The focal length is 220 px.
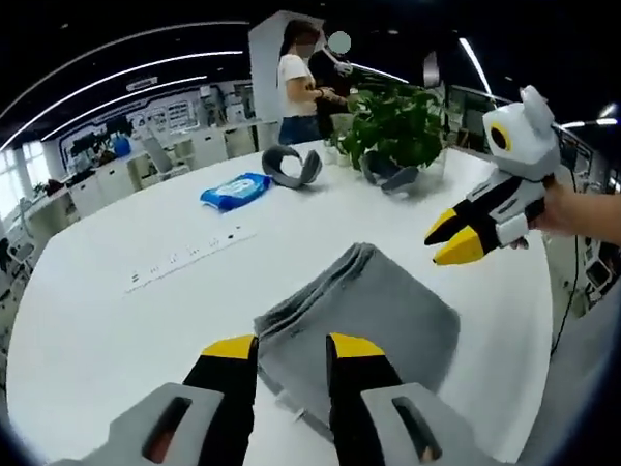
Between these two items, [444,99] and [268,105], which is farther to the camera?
[268,105]

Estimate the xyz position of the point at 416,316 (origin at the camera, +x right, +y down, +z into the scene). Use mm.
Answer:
(112, 86, 198)

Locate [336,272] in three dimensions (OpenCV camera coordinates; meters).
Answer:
(0.030, 0.045, 0.245)

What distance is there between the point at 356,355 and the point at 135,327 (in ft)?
1.00

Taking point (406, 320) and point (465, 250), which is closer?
point (465, 250)

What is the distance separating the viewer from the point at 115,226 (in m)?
0.46

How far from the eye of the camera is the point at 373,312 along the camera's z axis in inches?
8.24

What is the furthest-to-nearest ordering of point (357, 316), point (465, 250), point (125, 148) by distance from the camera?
point (125, 148) > point (357, 316) > point (465, 250)

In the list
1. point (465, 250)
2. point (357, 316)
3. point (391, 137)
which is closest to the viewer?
point (465, 250)

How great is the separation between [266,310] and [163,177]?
1924 millimetres

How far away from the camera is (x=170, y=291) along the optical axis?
0.28 meters

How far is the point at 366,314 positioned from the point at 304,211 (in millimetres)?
309

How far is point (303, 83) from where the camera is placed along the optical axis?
1.06 metres

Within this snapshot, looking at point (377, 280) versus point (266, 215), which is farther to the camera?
point (266, 215)

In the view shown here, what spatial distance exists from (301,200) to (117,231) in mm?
522

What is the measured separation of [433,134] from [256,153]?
77.6 cm

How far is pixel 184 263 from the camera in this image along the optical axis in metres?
0.33

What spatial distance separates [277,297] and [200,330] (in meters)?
0.11

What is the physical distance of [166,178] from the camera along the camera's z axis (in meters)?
1.61

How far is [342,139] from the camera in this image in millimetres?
651

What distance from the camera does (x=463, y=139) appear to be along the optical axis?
511.9 cm

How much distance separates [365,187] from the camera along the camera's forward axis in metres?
0.60

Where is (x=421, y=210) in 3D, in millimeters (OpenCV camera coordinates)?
(271, -54, 484)
